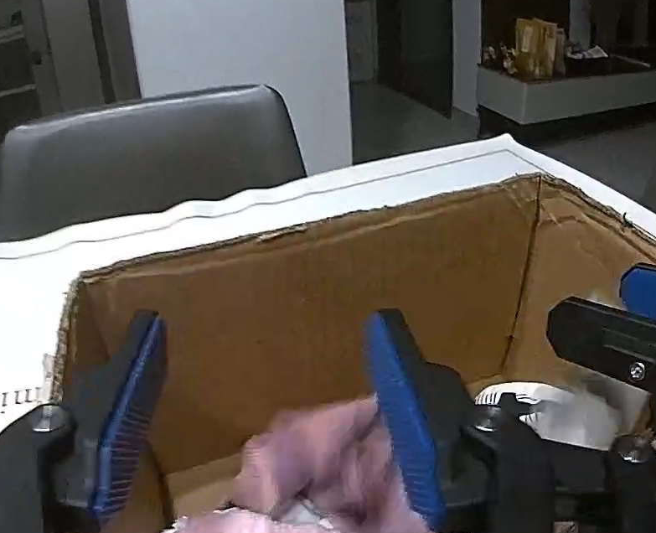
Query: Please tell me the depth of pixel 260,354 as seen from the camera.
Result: 24.2 centimetres
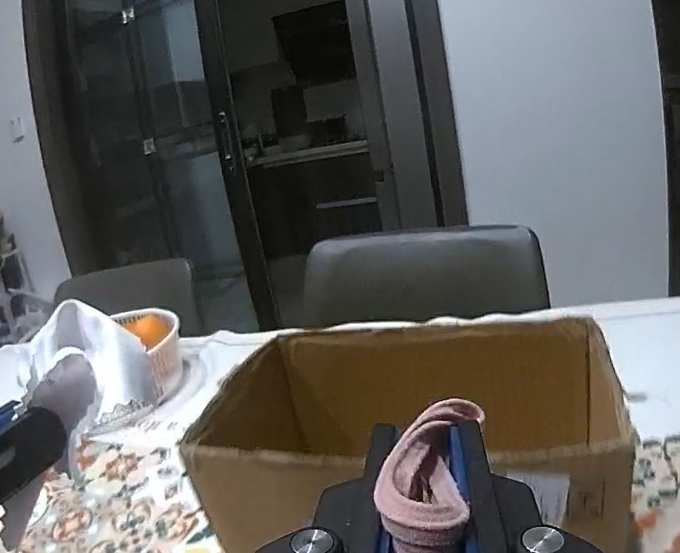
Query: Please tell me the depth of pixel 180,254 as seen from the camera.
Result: 197.1 centimetres
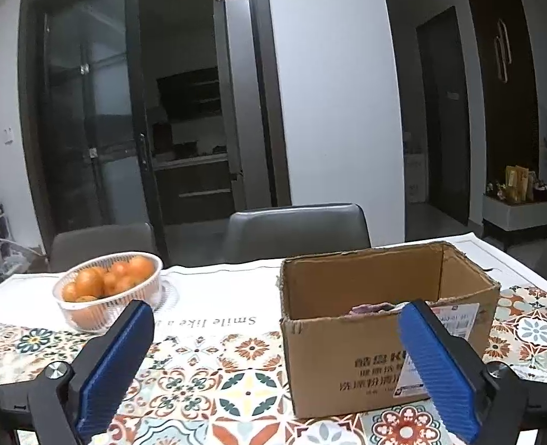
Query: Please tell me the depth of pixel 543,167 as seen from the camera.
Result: 219.7 centimetres
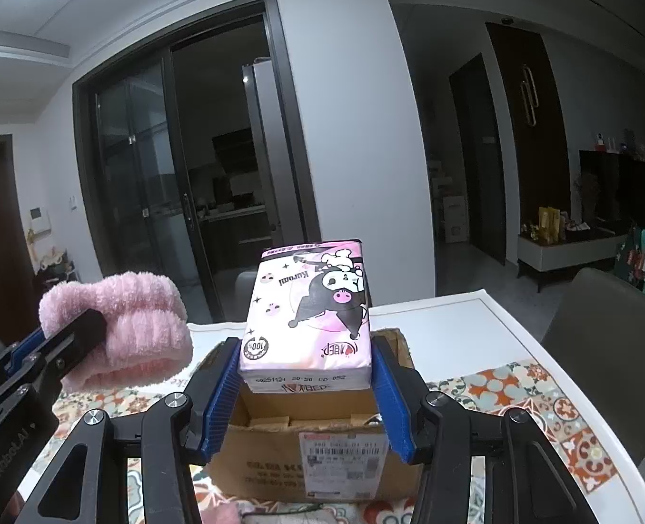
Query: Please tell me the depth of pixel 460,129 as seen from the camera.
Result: 301.6 centimetres
